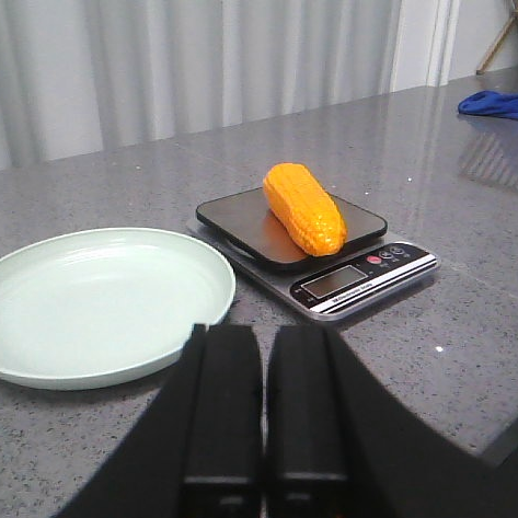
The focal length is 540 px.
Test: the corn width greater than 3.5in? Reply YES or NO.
NO.

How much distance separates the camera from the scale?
~16.3in.

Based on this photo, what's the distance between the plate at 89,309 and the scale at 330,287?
~7.3in.

